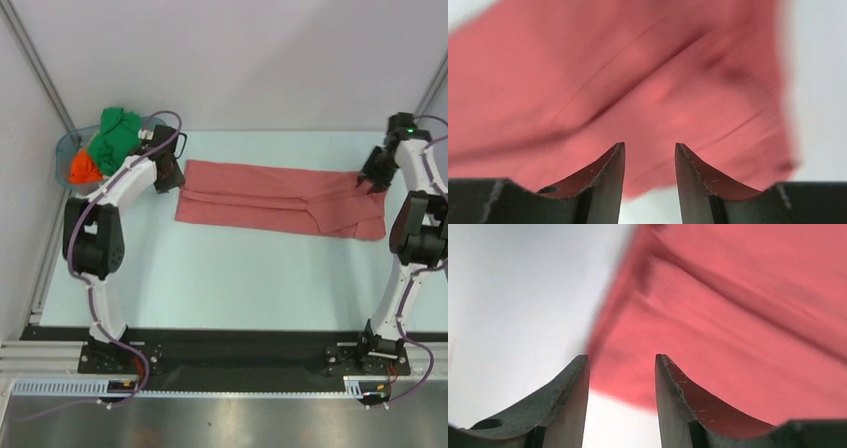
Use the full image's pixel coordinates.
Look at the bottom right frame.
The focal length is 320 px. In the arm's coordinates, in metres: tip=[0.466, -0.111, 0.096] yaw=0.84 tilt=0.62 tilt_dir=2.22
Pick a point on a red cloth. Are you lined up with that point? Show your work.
Red cloth: at (756, 280)
Spot straight below the gripper: (605, 316)
Gap right in the picture ≈ 0.107 m
Gap up in the picture ≈ 0.023 m
Picture right, in the arm's axes = (cos(yaw), sin(yaw)) = (cos(0.84), sin(0.84)) = (0.667, 0.745)
Picture up, in the arm's axes = (-sin(yaw), cos(yaw)) = (-0.745, 0.667)
Move = gap right × picture right + gap up × picture up = 0.107 × (0.667, 0.745) + 0.023 × (-0.745, 0.667) = (0.054, 0.095) m
Target = tip + move = (0.466, -0.111) + (0.054, 0.095) = (0.520, -0.016) m
Distance to move = √(0.054² + 0.095²) = 0.109 m
Lined up (within 0.02 m)? 0.109 ≥ 0.02, so no
